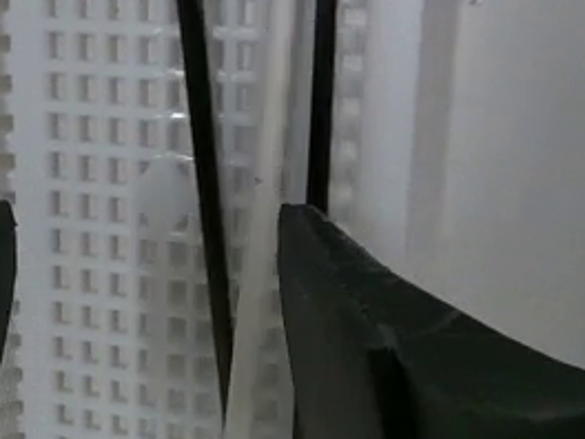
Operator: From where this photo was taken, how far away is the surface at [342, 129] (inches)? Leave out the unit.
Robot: 7.5
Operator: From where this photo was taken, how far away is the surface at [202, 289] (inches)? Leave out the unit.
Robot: 8.1
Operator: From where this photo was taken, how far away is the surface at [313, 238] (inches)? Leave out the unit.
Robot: 4.9
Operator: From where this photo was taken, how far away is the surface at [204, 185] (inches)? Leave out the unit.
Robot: 7.7
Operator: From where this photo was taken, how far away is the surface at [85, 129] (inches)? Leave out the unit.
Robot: 7.8
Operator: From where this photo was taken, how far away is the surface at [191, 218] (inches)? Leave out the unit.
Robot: 7.9
